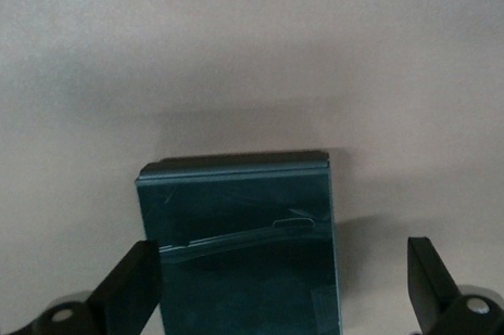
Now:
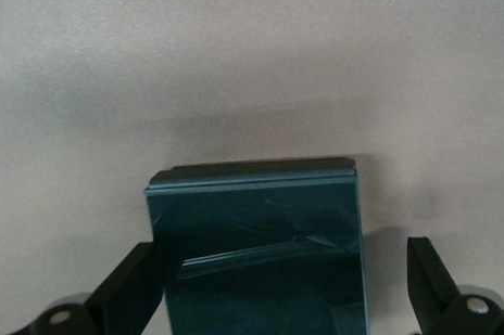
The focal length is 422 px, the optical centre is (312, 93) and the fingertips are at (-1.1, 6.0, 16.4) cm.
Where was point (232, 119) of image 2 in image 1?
[217, 115]
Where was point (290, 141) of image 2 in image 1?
[270, 135]
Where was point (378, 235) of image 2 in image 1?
[350, 222]
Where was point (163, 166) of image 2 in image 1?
[152, 158]
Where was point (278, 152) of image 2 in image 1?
[259, 145]
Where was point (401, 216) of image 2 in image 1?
[371, 204]
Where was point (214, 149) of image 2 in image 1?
[200, 142]
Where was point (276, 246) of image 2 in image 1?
[257, 231]
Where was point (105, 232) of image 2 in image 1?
[98, 219]
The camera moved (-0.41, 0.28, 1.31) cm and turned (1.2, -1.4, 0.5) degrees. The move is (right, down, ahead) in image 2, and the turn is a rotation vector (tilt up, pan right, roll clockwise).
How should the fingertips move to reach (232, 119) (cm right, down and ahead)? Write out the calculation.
In image 1: (217, 115)
Lens distortion: small
With the camera's turn undone = (217, 115) rotated by (-1.2, 1.4, -0.5) degrees = (228, 125)
Shift in y = 125 − 119 = 6 px, too small to triangulate
Estimated depth ≈ 14.7 cm
Right of the camera = (x − centre x) × depth ÷ focal length = (232 − 312) × 14.7 ÷ 422 = -2.8 cm
Down from the camera = (y − centre y) × depth ÷ focal length = (119 − 93) × 14.7 ÷ 422 = 0.9 cm
From the fingertips = (right, down, depth) − fingertips = (-2.8, 0.9, 14.7) − (-1.1, 6.0, 16.4) = (-1.7, -5.1, -1.7) cm
Between the fingers? no
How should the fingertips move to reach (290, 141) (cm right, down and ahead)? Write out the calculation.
In image 1: (270, 135)
Lens distortion: small
With the camera's turn undone = (270, 135) rotated by (-1.2, 1.4, -0.5) degrees = (281, 144)
Shift in x = 281 − 290 = -9 px, too small to triangulate
Estimated depth ≈ 14.7 cm
Right of the camera = (x − centre x) × depth ÷ focal length = (290 − 312) × 14.7 ÷ 422 = -0.8 cm
Down from the camera = (y − centre y) × depth ÷ focal length = (141 − 93) × 14.7 ÷ 422 = 1.7 cm
From the fingertips = (right, down, depth) − fingertips = (-0.8, 1.7, 14.7) − (-1.1, 6.0, 16.4) = (0.3, -4.3, -1.7) cm
Between the fingers? no
